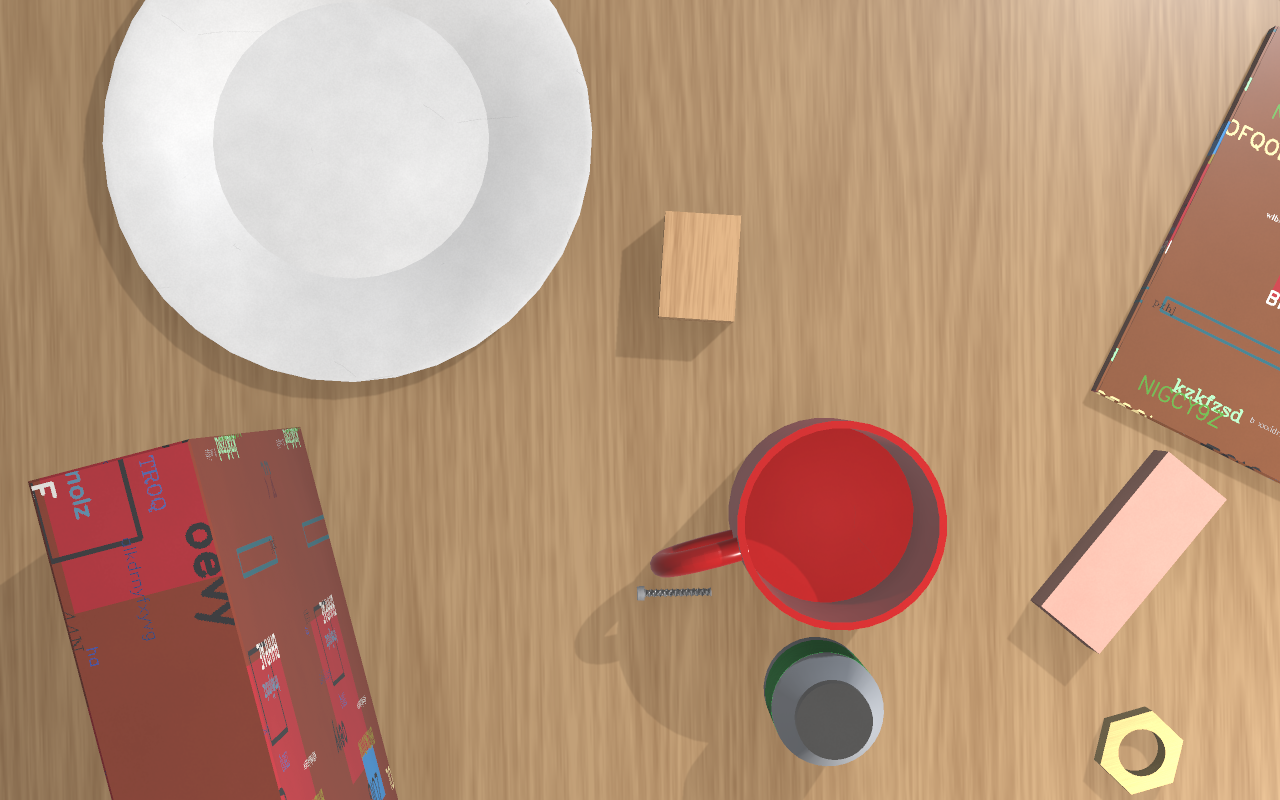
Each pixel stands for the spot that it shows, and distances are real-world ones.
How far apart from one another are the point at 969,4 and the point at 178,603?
478 millimetres

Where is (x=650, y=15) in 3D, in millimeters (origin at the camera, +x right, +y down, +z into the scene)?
(5, -167, 1182)

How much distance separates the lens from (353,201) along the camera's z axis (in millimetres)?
1178

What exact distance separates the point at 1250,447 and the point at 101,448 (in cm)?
49.6

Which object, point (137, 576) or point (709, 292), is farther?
point (709, 292)

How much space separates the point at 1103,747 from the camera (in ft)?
3.835

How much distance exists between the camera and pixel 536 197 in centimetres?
116.9

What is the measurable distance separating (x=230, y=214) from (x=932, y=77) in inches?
12.21

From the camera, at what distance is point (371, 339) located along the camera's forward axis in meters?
1.169

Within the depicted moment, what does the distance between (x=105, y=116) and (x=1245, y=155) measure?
0.489 m

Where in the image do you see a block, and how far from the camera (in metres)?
(1128, 549), 1.150 metres

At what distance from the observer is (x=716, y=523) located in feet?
3.881

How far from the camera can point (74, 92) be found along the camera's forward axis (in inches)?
46.54

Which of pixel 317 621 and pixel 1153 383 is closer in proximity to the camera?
pixel 317 621

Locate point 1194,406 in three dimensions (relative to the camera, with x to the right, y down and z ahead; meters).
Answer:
(0.238, 0.003, 1.169)

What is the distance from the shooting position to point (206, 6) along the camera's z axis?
1.169m

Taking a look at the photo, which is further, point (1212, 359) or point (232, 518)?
point (1212, 359)

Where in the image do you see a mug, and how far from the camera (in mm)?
(828, 524), 1179 mm

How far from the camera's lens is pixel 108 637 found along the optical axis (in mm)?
890
